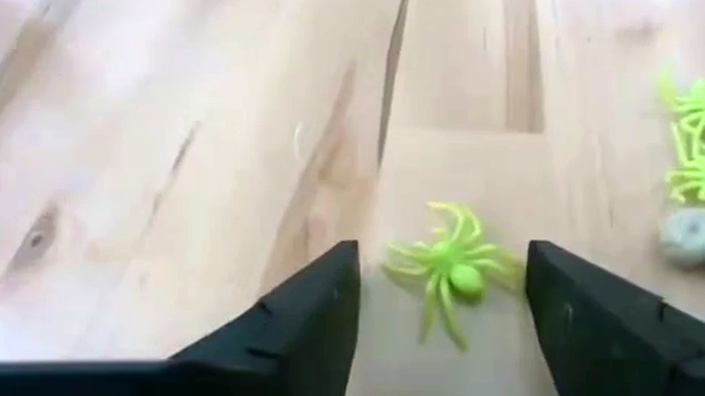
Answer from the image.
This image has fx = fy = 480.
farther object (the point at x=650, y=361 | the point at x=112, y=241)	point at x=112, y=241
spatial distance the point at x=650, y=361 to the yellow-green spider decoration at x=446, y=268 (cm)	5.3
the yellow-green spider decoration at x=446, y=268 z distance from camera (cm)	11.0
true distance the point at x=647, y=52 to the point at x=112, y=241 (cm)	16.0
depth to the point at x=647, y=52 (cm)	13.7
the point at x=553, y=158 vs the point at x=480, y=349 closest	point at x=480, y=349
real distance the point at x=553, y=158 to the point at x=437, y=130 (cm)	3.2
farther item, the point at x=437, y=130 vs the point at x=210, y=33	point at x=210, y=33
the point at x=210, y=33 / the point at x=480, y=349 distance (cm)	13.2
